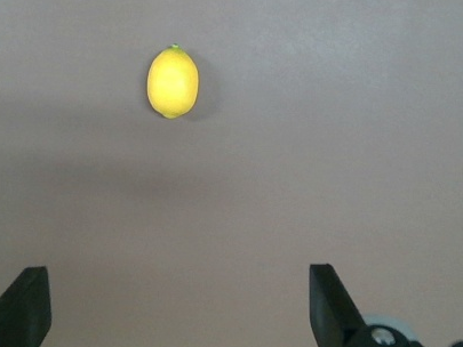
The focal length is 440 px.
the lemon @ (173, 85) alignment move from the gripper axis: left: 3.0 centimetres, up: 4.7 centimetres
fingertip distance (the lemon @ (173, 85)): 38.1 centimetres
